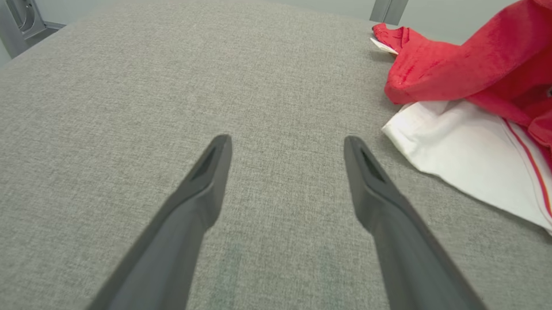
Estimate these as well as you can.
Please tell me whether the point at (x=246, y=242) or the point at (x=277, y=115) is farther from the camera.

the point at (x=277, y=115)

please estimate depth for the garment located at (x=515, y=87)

20.5 centimetres

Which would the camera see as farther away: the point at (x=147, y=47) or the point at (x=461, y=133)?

the point at (x=147, y=47)

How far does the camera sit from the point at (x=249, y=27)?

30.4 centimetres

